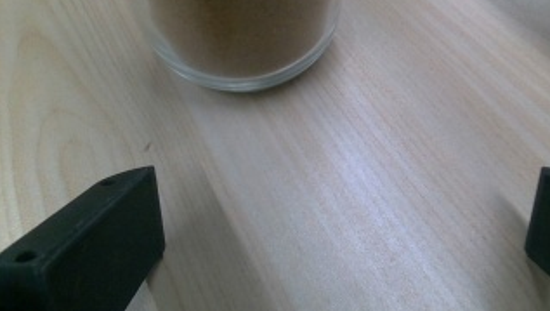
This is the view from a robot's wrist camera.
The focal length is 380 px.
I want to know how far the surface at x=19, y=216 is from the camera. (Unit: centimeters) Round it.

I'd estimate 14cm.

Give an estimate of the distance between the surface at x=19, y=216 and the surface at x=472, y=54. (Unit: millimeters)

Looks like 193mm.

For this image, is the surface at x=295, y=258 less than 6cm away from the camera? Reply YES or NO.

NO

